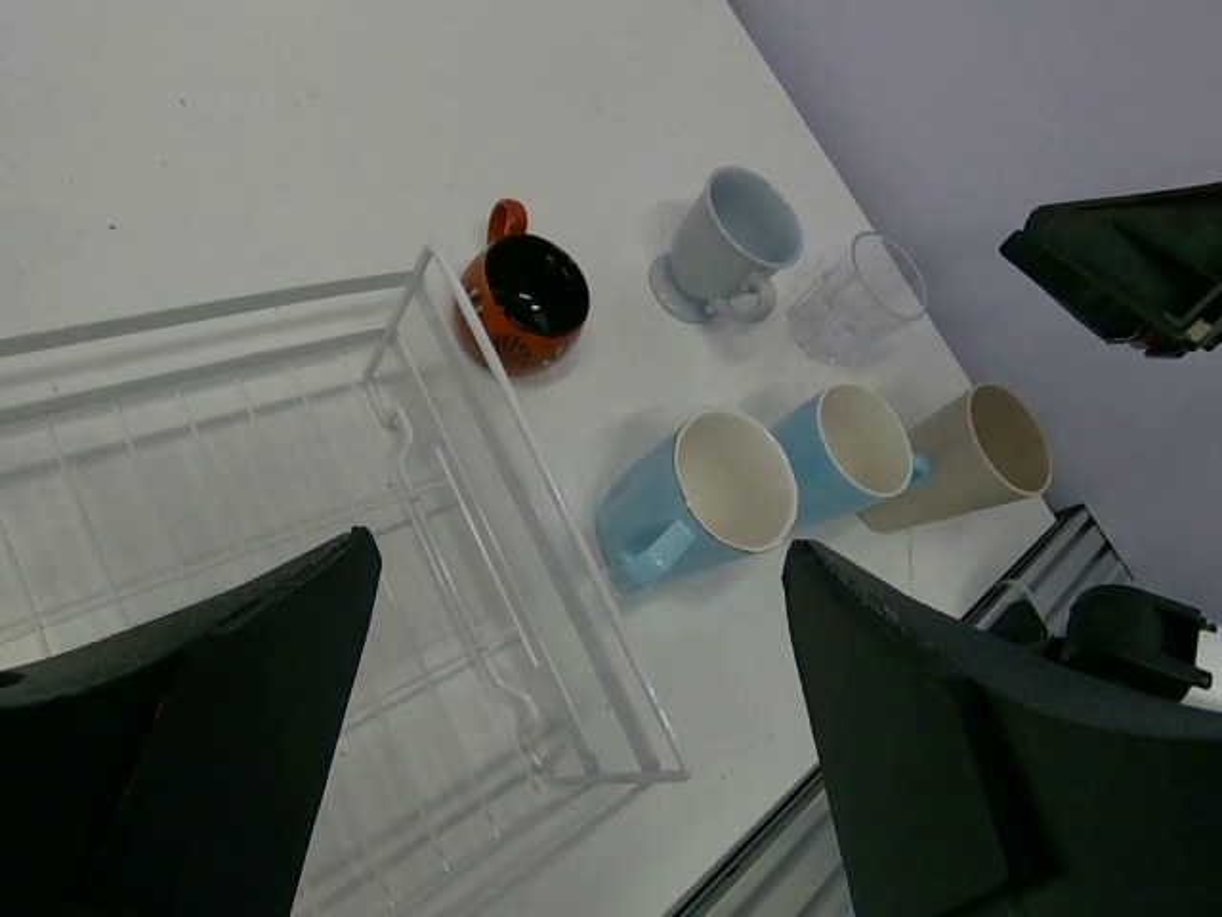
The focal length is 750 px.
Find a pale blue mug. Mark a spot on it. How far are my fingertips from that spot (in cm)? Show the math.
Where the fingertips would meet: pixel (578, 552), depth ≈ 14.9 cm
Pale blue mug: pixel (684, 505), depth ≈ 37.8 cm
Forward = object depth − fingertip depth = 37.8 − 14.9 = 22.9 cm
Right of the fingertips ≈ 4.4 cm
Down from the fingertips ≈ 0.3 cm
Straight-line distance = √(forward² + right² + down²) = √(22.9² + 4.4² + 0.3²) = 23.3 cm
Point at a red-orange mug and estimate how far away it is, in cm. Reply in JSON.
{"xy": [527, 291], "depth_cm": 49.7}
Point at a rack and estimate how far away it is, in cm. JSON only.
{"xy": [188, 447], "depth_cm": 37.9}
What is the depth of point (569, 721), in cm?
42.3
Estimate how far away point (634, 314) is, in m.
0.569
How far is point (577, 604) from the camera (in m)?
0.454
